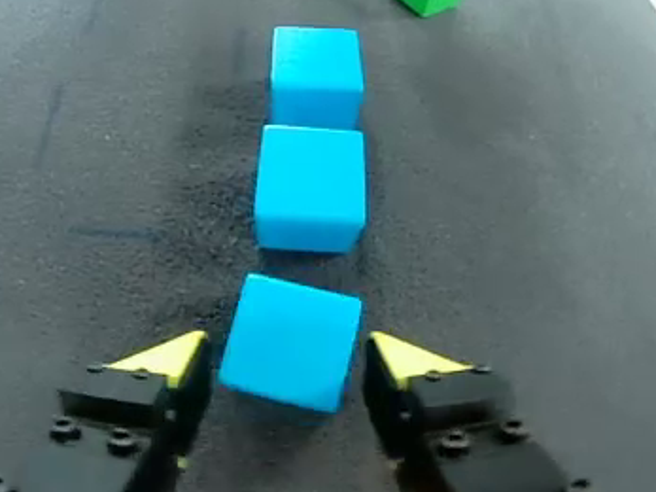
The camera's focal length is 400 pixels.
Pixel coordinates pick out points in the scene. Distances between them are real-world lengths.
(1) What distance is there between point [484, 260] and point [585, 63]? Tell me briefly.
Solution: About 15.6 cm, straight-line.
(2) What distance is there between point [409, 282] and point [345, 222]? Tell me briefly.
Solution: About 4.0 cm, straight-line.
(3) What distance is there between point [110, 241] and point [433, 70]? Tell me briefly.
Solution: About 15.6 cm, straight-line.
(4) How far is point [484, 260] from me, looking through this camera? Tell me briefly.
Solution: Looks like 14.2 cm.
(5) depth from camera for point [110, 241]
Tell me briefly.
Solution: Estimated at 12.8 cm.
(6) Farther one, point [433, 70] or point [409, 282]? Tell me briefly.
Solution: Farther: point [433, 70]
